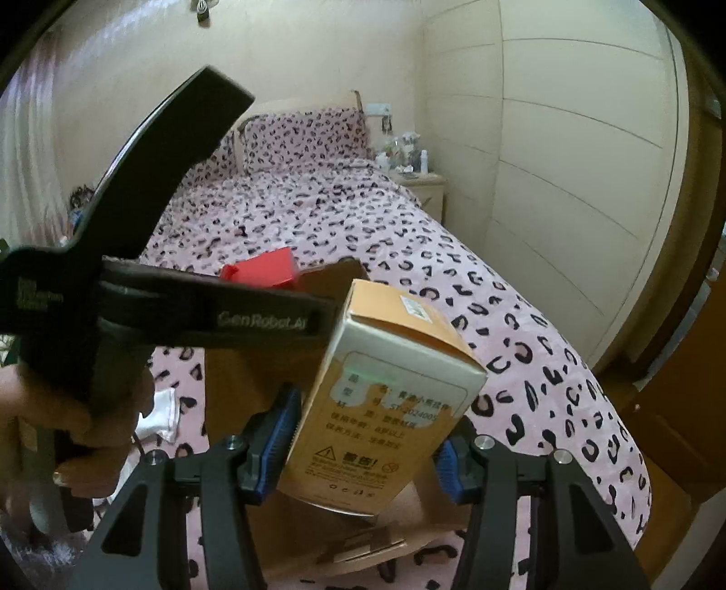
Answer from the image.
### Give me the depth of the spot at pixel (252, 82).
45.4in

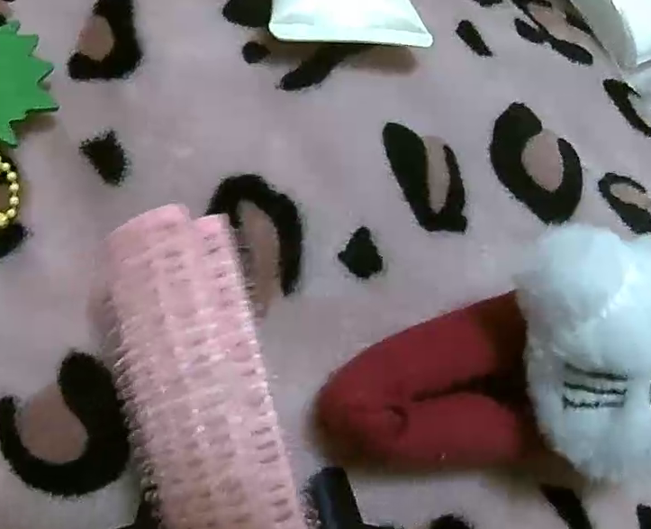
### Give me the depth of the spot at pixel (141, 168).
4.9in

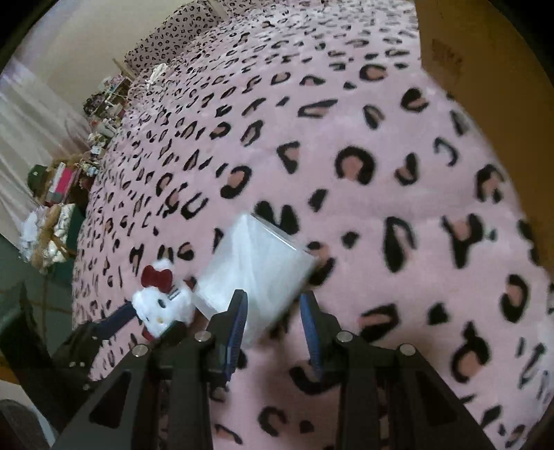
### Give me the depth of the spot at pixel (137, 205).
11.5in

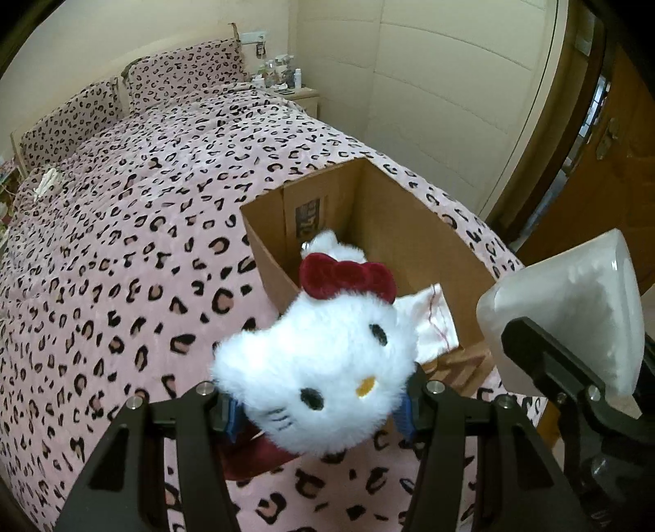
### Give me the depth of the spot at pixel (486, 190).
33.1in

